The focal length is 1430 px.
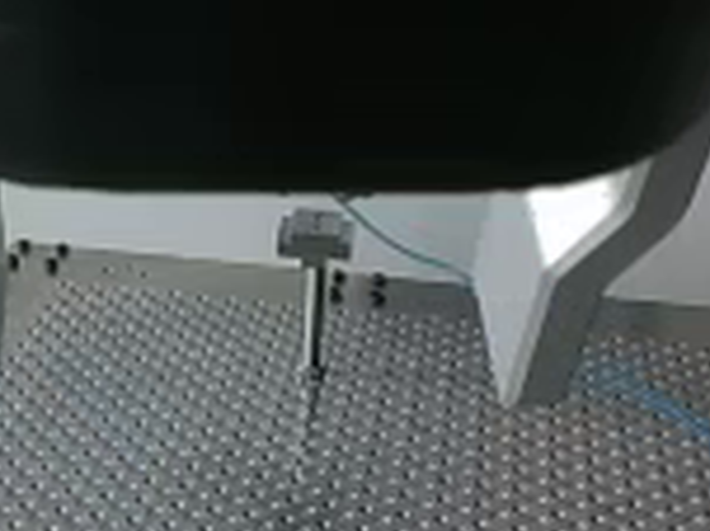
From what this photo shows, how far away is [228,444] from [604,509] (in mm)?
210

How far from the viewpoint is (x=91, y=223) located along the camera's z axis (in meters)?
1.60

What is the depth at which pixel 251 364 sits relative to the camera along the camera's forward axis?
36.26 inches

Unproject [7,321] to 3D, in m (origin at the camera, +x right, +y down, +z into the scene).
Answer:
(-0.235, 0.038, 0.948)

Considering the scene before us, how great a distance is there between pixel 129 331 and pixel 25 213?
2.267 ft

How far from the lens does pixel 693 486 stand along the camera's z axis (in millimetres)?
826

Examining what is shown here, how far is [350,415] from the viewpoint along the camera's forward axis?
0.87 m

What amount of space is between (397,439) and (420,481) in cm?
4.6

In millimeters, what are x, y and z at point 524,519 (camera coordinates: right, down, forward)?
(89, 136, 783)

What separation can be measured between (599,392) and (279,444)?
0.699 ft

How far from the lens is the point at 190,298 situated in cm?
100.3

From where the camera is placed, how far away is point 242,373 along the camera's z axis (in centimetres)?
90.7

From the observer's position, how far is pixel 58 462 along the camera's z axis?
0.79 metres

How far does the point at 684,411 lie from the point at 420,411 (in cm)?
15.7

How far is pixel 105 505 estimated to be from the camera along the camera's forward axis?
75.9cm

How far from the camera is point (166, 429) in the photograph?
836 millimetres

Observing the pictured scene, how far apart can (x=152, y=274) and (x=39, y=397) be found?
194 millimetres

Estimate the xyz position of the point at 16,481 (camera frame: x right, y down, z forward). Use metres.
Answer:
(-0.187, 0.120, 0.774)
